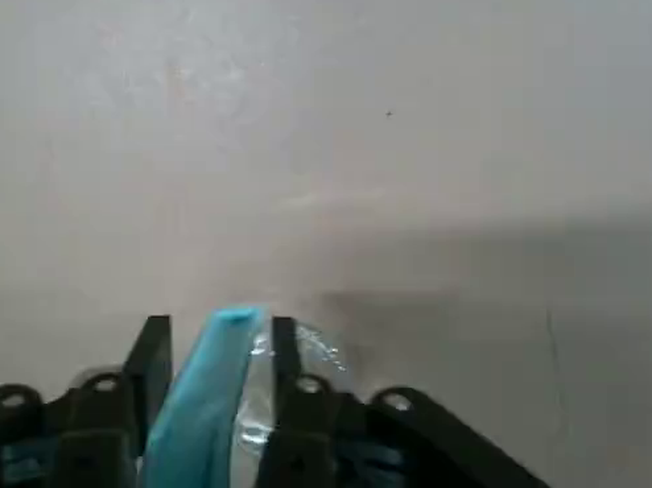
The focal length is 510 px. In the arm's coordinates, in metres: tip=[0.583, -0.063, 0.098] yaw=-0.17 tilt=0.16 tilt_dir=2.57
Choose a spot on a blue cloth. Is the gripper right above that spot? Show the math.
Blue cloth: pixel (188, 449)
Spot straight below the gripper: (223, 343)
Offset right in the image ≈ -0.003 m
Offset up in the image ≈ -0.015 m
Image right, in the arm's axes = (cos(yaw), sin(yaw)) = (cos(-0.17), sin(-0.17)) = (0.986, -0.169)
Image up, in the arm's axes = (-sin(yaw), cos(yaw)) = (0.169, 0.986)
Move = offset right × image right + offset up × image up = -0.003 × (0.986, -0.169) + (-0.015) × (0.169, 0.986) = (-0.005, -0.014) m
New position = tip + move = (0.583, -0.063) + (-0.005, -0.014) = (0.578, -0.077) m
Length of the move = √((-0.005)² + (-0.014)²) = 0.015 m
Lined up (within 0.02 m)? 0.015 < 0.02, so yes
